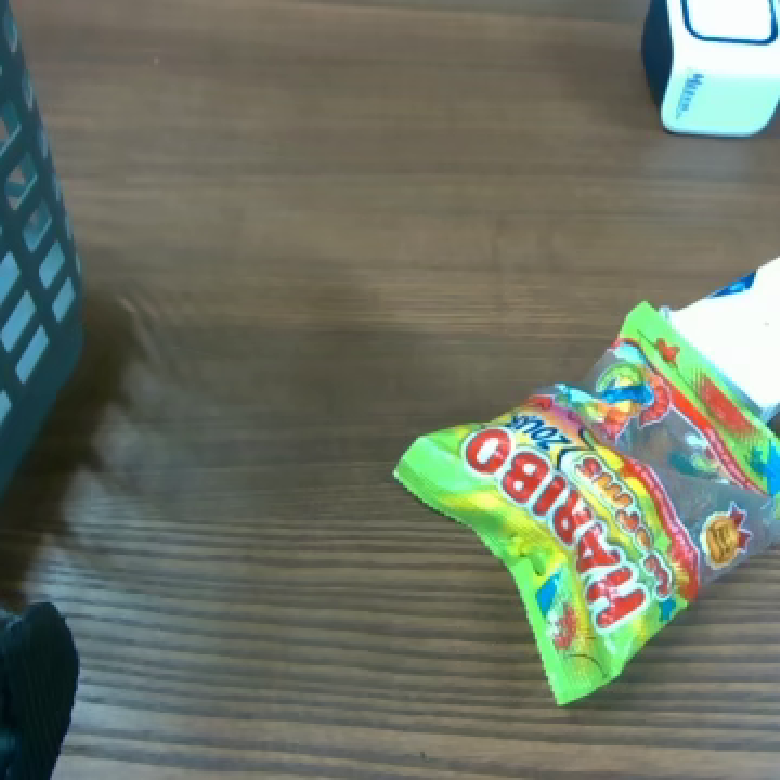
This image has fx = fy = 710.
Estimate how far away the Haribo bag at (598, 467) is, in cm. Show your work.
True size ≈ 11.3 cm
Edge pixels: (544, 391), (693, 599)
Size in the image = √((693 - 544)² + (599 - 391)²) = 256 px
Distance = focal length × true size / size in the image = 710 × 11.3 / 256 = 31.3 cm
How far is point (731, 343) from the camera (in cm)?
38.4
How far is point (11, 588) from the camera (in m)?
0.299
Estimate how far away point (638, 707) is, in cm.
29.3
